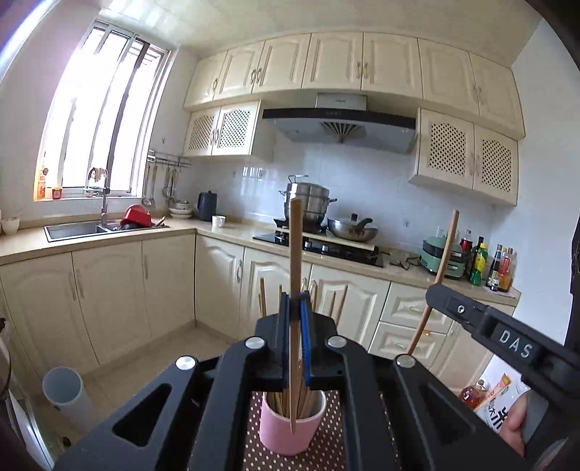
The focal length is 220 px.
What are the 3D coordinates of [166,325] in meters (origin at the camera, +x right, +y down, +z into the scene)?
(-0.834, 0.550, 1.245)

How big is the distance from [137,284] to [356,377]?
4.254 feet

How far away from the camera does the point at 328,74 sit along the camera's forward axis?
107.2 centimetres

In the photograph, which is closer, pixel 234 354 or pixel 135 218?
pixel 234 354

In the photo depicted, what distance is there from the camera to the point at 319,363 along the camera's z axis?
7.2 centimetres

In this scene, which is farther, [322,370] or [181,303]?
[181,303]

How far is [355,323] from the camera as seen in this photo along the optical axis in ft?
3.514

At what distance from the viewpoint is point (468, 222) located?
48.49 inches

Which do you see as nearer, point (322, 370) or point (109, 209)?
point (322, 370)

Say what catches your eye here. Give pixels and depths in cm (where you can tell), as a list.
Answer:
- pink cup (279, 433): 20.1 cm
- brown dotted tablecloth (326, 442)

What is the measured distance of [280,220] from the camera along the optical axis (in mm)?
1329

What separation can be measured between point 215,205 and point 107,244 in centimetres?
102.7

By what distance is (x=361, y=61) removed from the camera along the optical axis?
0.979m

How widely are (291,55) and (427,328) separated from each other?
6.130 ft

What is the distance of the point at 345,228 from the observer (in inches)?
47.10

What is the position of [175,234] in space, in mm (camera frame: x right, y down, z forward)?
(-707, -48, 1224)

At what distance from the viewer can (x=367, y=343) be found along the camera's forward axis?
3.473ft

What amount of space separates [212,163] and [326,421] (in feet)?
7.083
